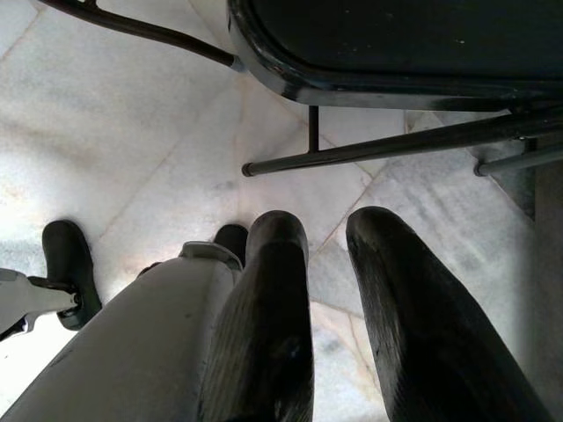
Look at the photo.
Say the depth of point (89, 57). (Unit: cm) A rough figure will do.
60 cm or so.
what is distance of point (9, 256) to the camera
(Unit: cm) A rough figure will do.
Somewhere near 62 cm.
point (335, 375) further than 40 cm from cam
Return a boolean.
true
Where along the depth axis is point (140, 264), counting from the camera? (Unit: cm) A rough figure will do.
About 62 cm from the camera.
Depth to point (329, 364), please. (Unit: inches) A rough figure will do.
Approximately 26 in.
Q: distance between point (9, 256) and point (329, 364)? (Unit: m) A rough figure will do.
The distance is about 0.60 m.
